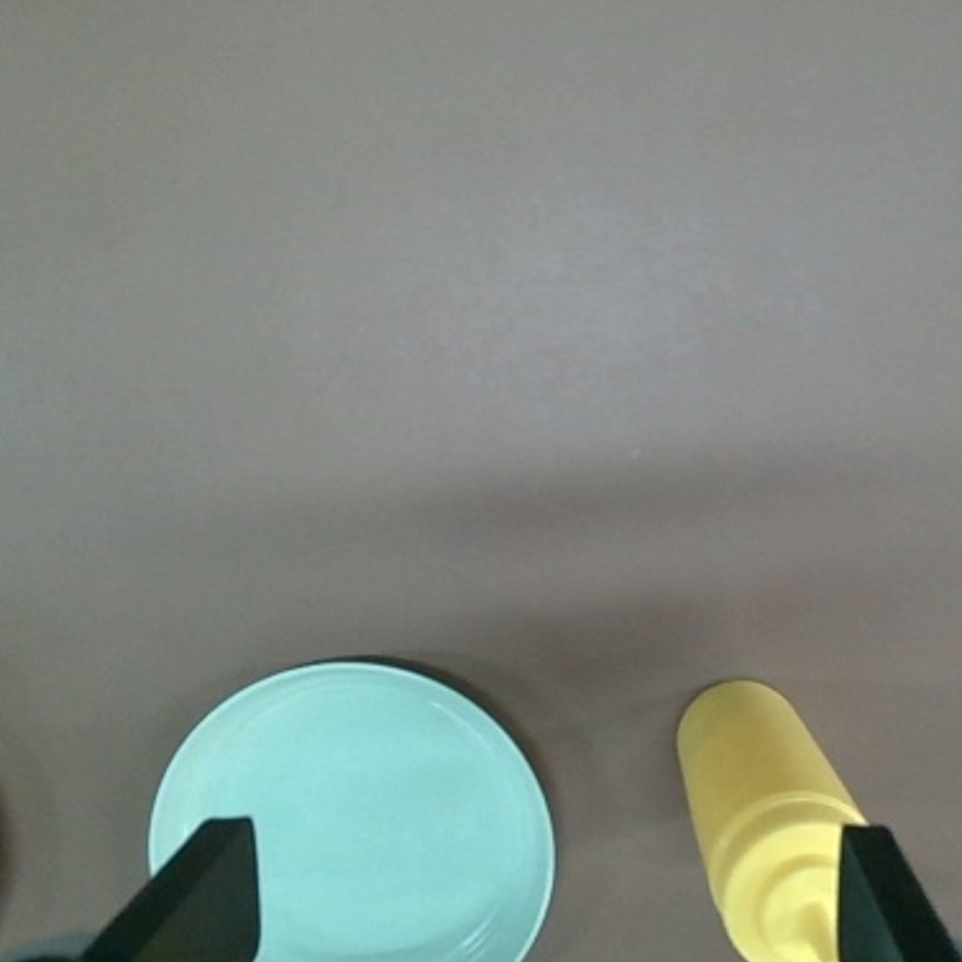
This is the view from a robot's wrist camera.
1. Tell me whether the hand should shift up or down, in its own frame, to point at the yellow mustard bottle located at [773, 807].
Down.
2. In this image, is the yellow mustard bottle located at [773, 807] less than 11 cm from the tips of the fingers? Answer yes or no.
No.
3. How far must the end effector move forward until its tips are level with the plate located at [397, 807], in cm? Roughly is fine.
About 32 cm.
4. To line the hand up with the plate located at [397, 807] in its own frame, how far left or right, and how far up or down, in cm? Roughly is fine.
10 cm to the left, then 14 cm down.
